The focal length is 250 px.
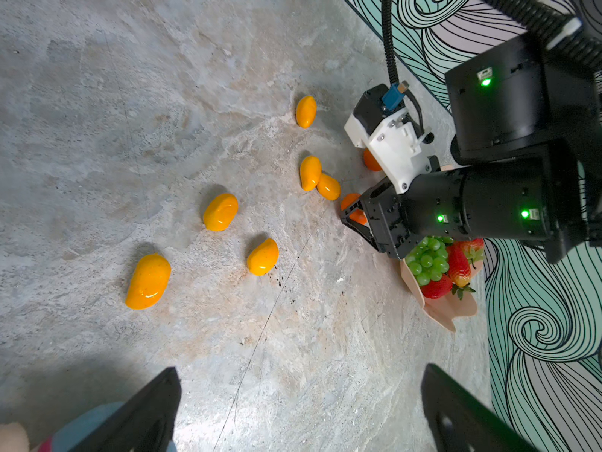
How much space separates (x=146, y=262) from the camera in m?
0.189

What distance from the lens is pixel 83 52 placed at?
0.196 meters

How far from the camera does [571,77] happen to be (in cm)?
13.8

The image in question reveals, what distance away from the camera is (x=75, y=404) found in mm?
168

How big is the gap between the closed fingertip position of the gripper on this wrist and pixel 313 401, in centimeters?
23.3

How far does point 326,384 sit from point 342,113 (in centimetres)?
34.3

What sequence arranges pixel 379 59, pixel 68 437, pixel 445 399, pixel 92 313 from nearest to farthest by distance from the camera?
pixel 445 399
pixel 68 437
pixel 92 313
pixel 379 59

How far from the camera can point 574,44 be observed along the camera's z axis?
0.134 m

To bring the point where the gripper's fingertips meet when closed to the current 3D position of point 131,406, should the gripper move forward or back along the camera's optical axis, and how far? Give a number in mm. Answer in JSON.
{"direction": "back", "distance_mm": 22}

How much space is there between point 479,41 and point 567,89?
495 millimetres

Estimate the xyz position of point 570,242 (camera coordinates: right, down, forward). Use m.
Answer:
(0.176, 0.010, 0.164)

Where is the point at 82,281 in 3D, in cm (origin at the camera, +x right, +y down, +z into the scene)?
(-15.5, 3.7, 17.9)

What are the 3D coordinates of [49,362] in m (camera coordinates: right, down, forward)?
(-0.164, 0.083, 0.164)

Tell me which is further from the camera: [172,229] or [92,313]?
[172,229]

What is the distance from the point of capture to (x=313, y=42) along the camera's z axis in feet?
1.166

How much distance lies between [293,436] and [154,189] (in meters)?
0.269

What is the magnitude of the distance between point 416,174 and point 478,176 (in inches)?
2.56

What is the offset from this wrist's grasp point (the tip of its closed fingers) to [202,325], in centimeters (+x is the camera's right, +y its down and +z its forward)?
(-8.8, 3.0, 12.9)

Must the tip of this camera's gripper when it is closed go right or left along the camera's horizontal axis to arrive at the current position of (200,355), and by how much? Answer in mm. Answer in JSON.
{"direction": "left", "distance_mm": 88}

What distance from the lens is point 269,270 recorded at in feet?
0.889

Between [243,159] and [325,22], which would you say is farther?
[325,22]

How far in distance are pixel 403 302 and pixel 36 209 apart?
444mm

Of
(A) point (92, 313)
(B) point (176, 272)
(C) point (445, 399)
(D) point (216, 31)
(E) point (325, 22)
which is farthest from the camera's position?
(E) point (325, 22)

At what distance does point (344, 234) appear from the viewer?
0.349 meters

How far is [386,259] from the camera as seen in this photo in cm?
40.0

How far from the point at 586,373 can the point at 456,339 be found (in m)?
0.299

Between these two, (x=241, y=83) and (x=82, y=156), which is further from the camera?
(x=241, y=83)
